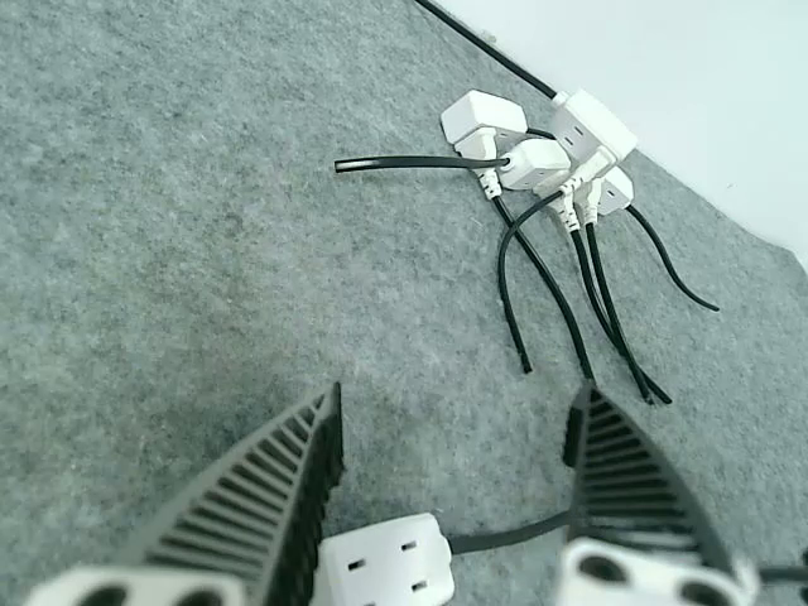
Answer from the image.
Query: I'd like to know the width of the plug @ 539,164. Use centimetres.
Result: around 3.1 cm
